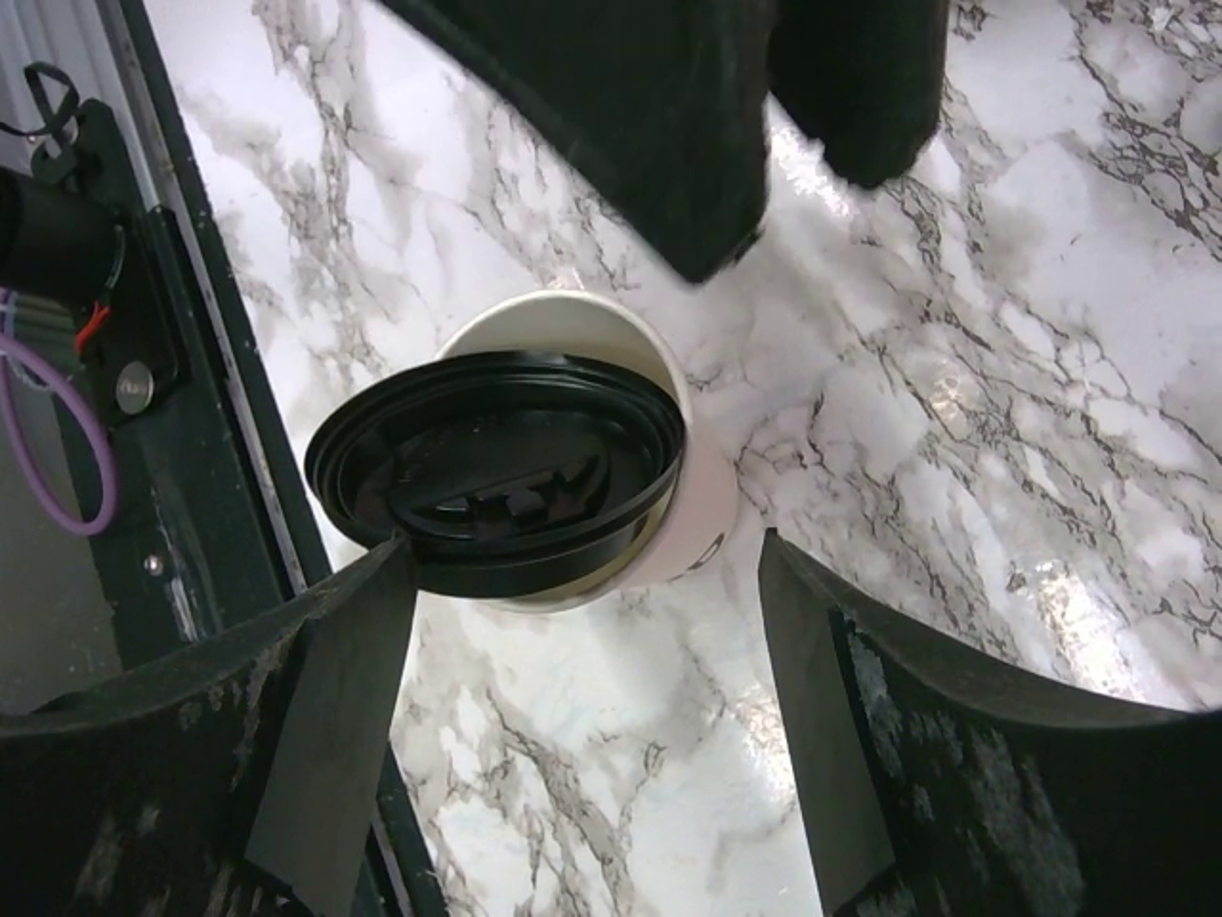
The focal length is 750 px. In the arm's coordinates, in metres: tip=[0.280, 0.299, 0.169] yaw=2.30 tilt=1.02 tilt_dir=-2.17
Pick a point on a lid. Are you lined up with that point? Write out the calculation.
Lid: pixel (520, 467)
Going straight down, the gripper lands at: (613, 559)
Error right in the image ≈ -0.033 m
Error up in the image ≈ 0.023 m
Image right, in the arm's axes = (cos(yaw), sin(yaw)) = (cos(2.30), sin(2.30)) = (-0.666, 0.746)
Image up, in the arm's axes = (-sin(yaw), cos(yaw)) = (-0.746, -0.666)
Move = error right * image right + error up * image up = -0.033 * (-0.666, 0.746) + 0.023 * (-0.746, -0.666) = (0.005, -0.040) m
Target = tip + move = (0.280, 0.299) + (0.005, -0.040) = (0.285, 0.259) m
Length of the move = sqrt(0.005^2 + (-0.040)^2) = 0.040 m
Lined up (within 0.02 m)? 0.040 >= 0.02, so no
